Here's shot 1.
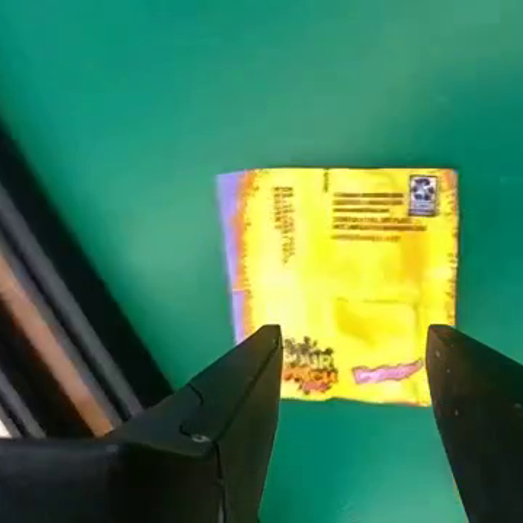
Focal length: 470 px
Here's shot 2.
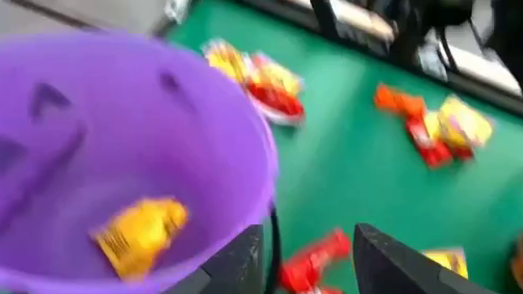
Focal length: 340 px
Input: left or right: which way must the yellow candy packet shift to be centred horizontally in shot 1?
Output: left
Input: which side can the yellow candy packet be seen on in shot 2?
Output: left
